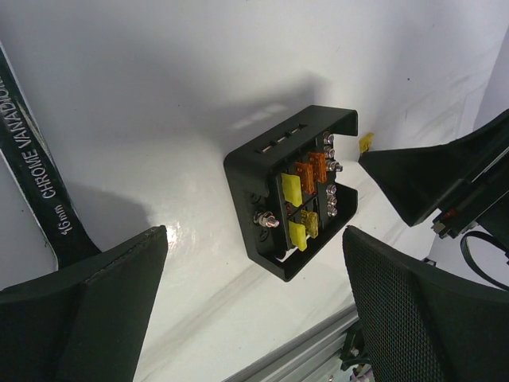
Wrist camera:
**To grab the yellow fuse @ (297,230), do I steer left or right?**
right

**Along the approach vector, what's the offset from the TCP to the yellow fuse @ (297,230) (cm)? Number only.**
2.2

